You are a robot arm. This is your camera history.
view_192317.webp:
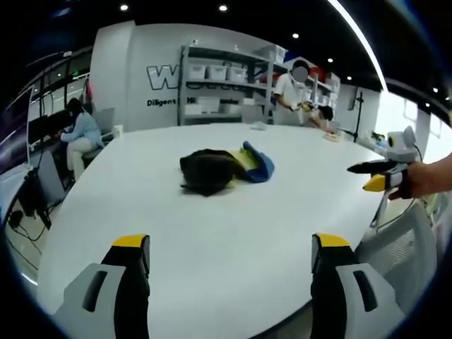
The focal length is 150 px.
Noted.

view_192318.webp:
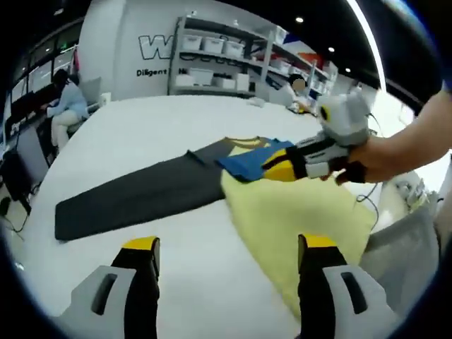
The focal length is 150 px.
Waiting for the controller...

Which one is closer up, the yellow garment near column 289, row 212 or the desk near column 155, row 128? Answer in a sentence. The yellow garment is closest.
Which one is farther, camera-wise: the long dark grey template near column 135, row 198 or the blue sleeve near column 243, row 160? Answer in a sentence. The blue sleeve is further away.
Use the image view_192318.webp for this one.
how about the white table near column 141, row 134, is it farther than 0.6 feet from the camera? Yes
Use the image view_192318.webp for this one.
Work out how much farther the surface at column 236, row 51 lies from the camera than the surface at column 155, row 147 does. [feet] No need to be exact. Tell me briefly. Close to 5 feet.
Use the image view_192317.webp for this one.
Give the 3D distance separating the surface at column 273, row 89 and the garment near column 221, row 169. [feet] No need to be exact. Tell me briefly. Roughly 9 feet.
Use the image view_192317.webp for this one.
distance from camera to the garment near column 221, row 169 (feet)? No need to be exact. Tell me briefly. Approximately 1 foot.
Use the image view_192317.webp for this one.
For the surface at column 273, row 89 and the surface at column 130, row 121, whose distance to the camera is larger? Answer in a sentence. The surface at column 273, row 89, it's more distant.
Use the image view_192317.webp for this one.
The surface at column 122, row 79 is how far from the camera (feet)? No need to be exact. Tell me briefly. Looks like 5 feet.
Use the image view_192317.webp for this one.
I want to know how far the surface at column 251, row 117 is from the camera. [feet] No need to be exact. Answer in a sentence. Its depth is about 8 feet.
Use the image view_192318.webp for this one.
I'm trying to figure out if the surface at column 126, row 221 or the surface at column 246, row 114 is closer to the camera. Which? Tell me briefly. Should be the surface at column 126, row 221.
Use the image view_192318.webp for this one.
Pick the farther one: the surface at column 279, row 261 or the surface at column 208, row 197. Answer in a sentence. The surface at column 208, row 197 is the farther one.
